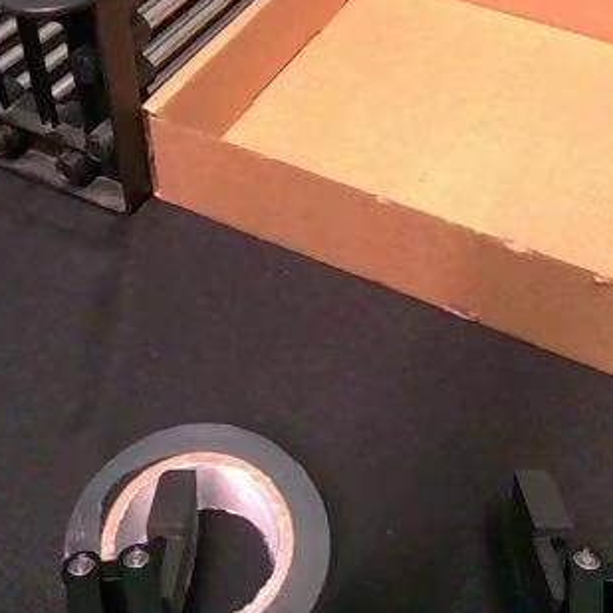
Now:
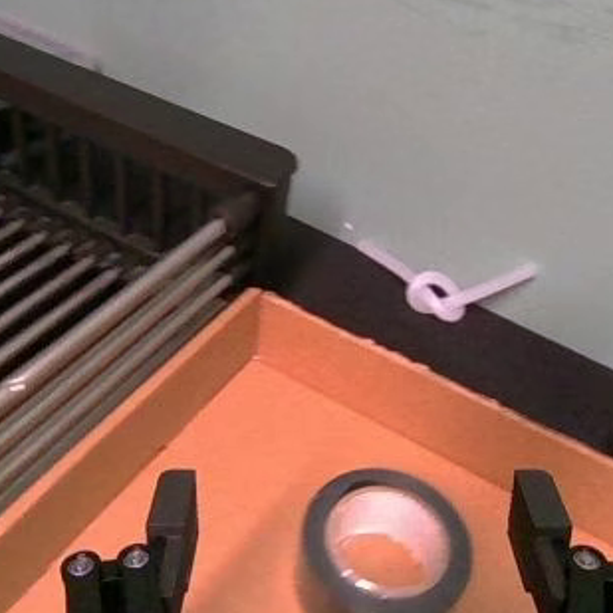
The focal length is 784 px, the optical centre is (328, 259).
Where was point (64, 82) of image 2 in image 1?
out of view
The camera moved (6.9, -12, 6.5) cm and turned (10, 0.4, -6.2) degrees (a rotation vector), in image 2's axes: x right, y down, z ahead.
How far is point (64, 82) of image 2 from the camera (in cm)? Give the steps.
In image 1: out of view, so can't triangulate
Depth by eye ≈ 38.2 cm
